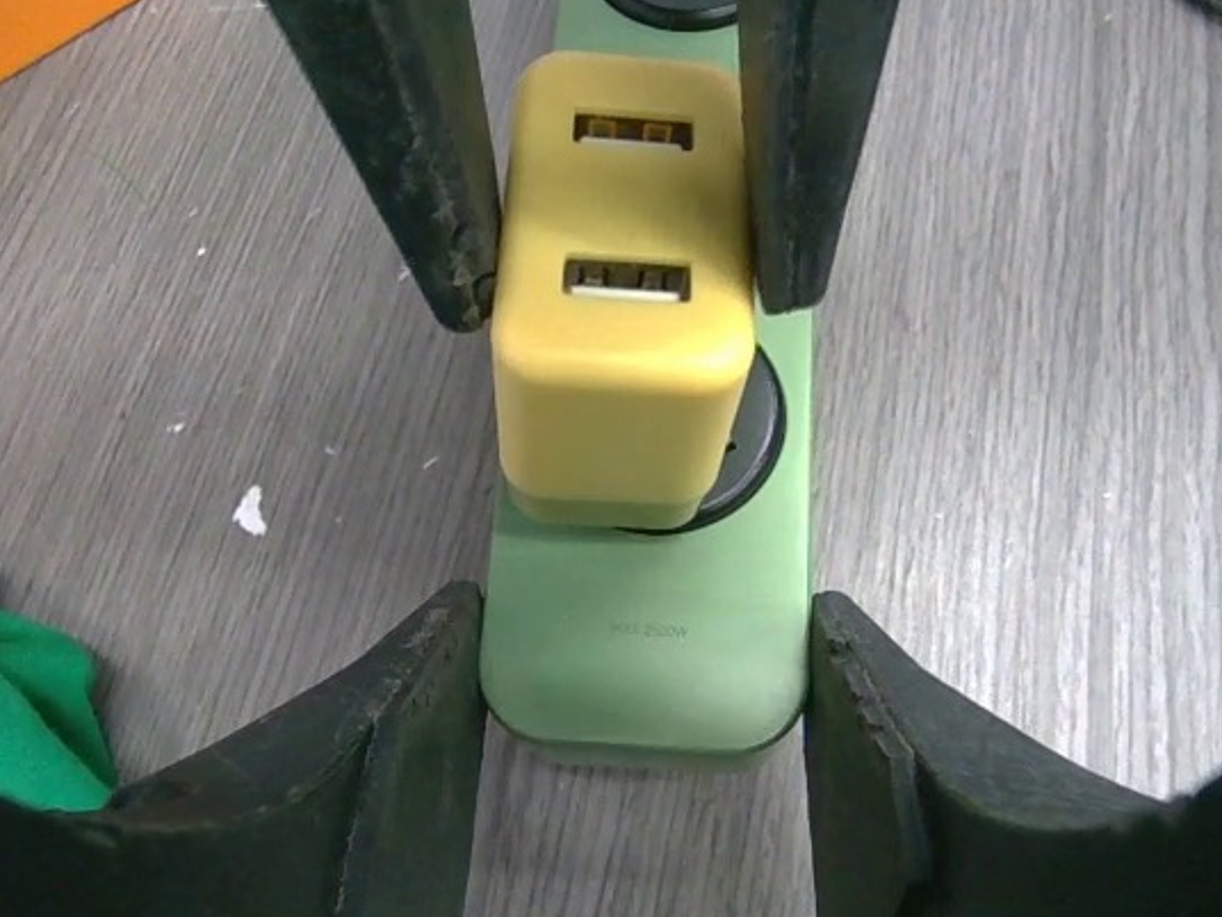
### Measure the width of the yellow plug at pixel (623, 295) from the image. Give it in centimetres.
~2.5cm

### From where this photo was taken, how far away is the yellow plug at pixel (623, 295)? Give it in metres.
~0.096m

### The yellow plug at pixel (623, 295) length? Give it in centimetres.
~5.5cm

